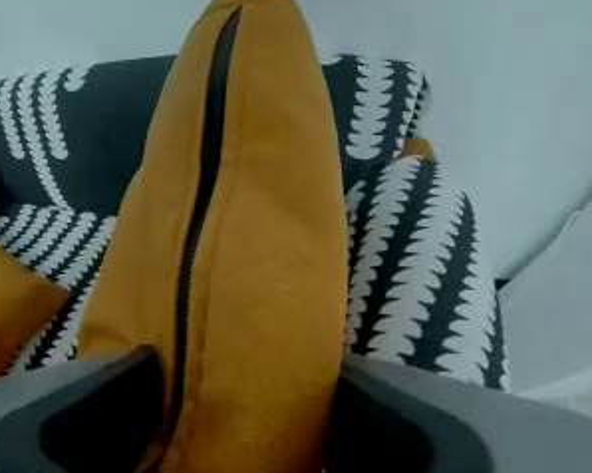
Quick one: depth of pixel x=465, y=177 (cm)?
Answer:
48.1
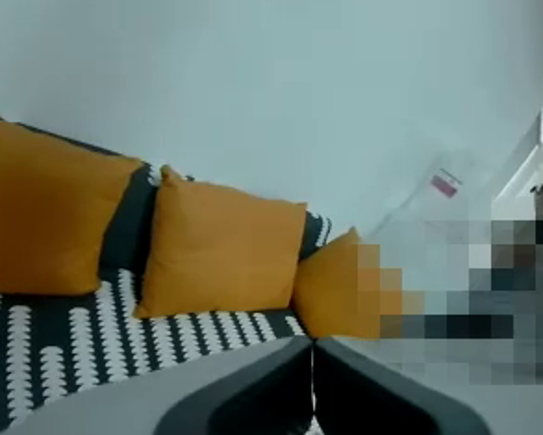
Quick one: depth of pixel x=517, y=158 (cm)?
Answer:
259.3
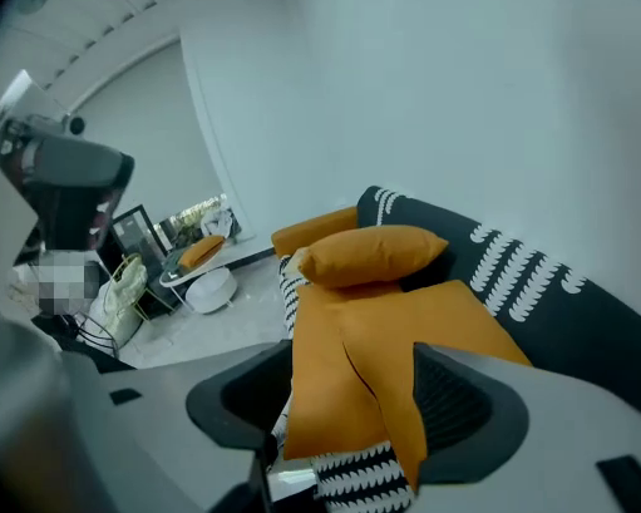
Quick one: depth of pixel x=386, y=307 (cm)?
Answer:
34.2
